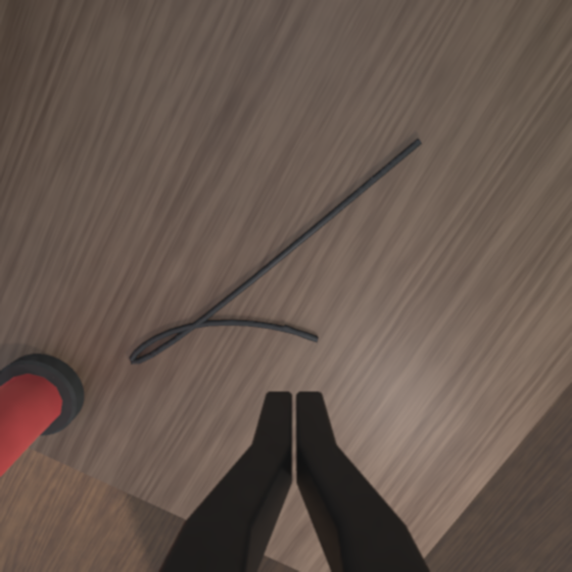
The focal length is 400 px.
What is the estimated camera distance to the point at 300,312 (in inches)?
16.40

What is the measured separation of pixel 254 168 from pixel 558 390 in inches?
15.74

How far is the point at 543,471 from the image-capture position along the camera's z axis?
1241 mm

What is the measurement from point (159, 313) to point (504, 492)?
1.330 meters

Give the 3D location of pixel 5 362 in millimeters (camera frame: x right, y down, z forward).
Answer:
(-304, 82, 435)

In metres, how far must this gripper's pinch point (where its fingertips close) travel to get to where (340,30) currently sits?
0.345

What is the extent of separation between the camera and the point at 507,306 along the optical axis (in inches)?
16.24

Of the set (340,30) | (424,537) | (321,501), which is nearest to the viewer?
(321,501)

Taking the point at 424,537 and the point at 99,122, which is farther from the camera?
the point at 424,537

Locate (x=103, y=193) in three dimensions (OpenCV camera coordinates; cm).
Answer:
(-17.6, -8.9, 38.8)

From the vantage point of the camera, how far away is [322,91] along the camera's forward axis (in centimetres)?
36.2

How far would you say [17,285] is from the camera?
1.354 ft

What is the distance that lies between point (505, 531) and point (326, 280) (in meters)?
1.375

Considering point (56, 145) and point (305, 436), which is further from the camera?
point (56, 145)

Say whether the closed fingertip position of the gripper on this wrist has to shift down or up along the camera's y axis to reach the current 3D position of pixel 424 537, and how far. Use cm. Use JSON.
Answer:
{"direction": "down", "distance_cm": 26.6}

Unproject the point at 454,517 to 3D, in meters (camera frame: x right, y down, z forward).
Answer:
(0.201, 0.277, 0.481)

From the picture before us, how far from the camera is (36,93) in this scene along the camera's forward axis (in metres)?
0.365

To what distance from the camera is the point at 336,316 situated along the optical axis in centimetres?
41.7

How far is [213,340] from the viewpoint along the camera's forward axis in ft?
1.397

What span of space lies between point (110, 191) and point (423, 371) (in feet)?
1.209

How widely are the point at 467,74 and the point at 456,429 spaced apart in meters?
0.363

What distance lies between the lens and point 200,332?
1.390 ft

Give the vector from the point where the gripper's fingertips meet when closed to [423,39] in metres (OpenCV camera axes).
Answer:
(0.117, -0.256, 0.219)

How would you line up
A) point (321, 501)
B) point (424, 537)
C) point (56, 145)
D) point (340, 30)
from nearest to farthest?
1. point (321, 501)
2. point (340, 30)
3. point (56, 145)
4. point (424, 537)

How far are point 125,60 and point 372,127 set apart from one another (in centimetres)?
22.9

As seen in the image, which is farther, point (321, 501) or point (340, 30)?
point (340, 30)

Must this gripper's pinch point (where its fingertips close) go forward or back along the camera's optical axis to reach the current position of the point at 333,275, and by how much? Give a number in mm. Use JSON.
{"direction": "forward", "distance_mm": 275}
